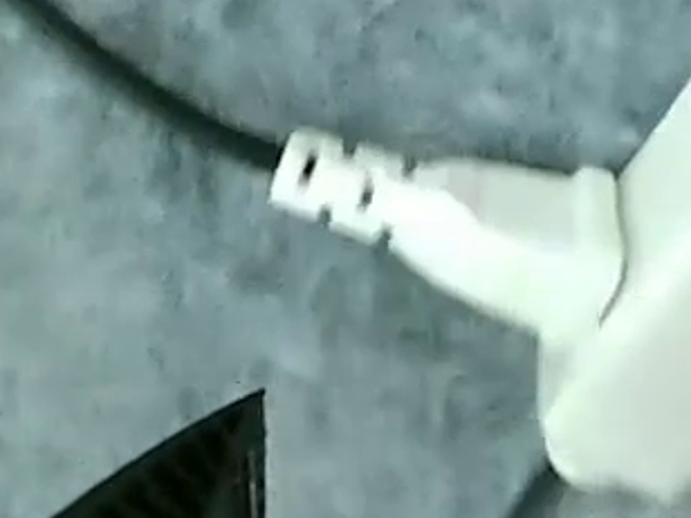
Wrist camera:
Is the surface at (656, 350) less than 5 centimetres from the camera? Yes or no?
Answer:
No
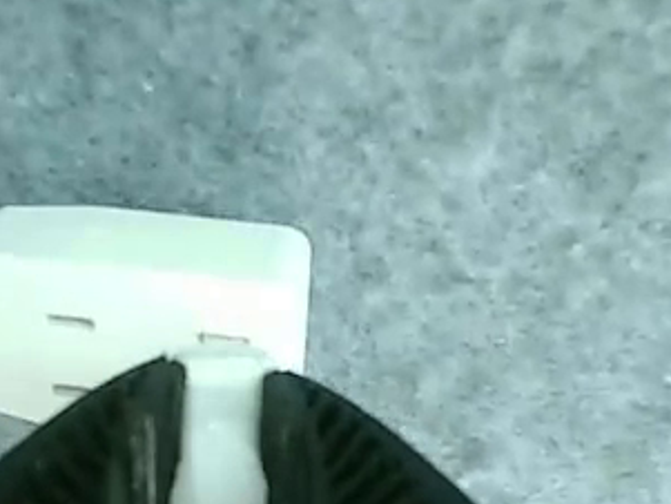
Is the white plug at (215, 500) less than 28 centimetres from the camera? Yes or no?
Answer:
Yes
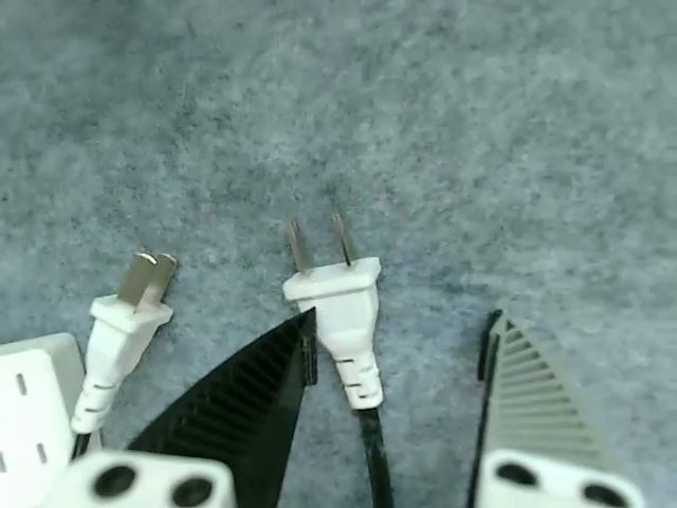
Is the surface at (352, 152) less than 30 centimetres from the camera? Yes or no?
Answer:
Yes
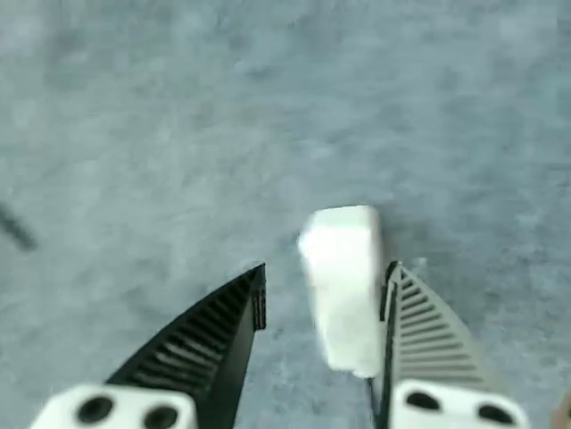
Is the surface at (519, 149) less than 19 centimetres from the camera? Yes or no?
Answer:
Yes
